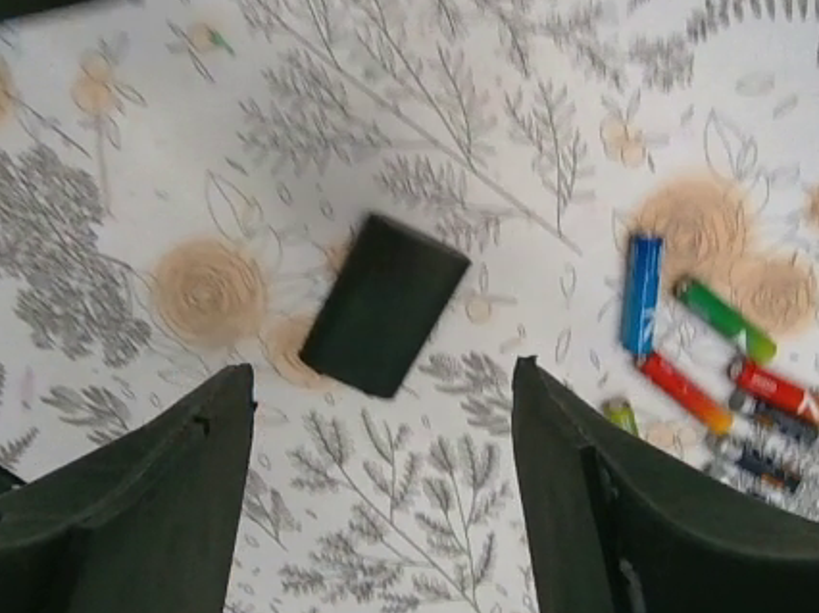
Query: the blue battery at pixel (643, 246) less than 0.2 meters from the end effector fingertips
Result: Yep
